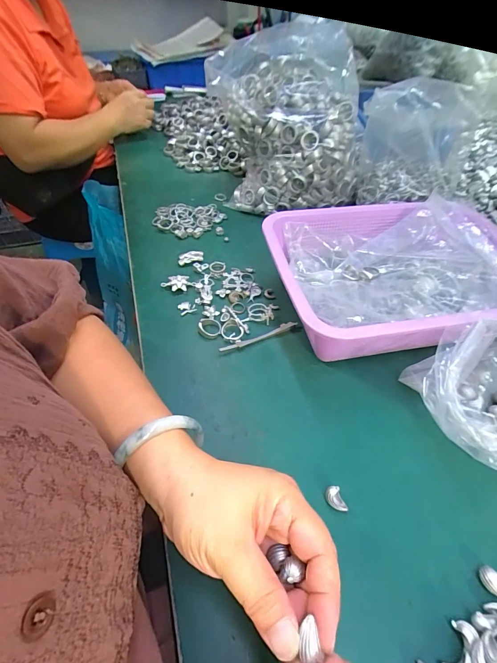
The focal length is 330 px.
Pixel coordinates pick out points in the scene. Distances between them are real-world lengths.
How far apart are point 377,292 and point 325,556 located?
291 mm

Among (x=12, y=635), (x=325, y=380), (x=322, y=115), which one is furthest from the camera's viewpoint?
(x=322, y=115)

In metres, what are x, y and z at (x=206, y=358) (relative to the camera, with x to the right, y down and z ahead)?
(-0.047, 0.030, 0.364)

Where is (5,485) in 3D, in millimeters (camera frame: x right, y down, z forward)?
(-102, 65, 137)

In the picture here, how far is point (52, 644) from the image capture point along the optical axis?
127 mm

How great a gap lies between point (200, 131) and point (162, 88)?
0.48 metres

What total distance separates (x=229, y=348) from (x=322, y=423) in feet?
0.42

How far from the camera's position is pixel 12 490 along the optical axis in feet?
0.45

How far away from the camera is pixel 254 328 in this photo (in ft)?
1.30

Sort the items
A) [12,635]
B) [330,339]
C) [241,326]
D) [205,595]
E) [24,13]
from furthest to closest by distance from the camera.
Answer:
1. [24,13]
2. [241,326]
3. [330,339]
4. [205,595]
5. [12,635]

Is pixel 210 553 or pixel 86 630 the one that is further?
pixel 210 553

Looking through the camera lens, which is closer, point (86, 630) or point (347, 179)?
point (86, 630)

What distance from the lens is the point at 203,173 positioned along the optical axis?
2.259 feet

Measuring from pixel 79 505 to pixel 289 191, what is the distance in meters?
0.50

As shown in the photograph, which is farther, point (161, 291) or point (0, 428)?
point (161, 291)

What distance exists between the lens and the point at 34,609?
12.7 centimetres

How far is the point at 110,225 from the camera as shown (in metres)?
0.72

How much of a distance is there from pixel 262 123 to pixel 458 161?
1.724 feet

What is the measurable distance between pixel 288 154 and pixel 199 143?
0.29m

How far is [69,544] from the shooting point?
0.14 m

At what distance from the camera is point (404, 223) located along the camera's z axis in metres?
0.45

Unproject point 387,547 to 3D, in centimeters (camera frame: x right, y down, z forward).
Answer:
(10.7, 16.6, 25.2)

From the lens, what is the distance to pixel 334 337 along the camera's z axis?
288 millimetres
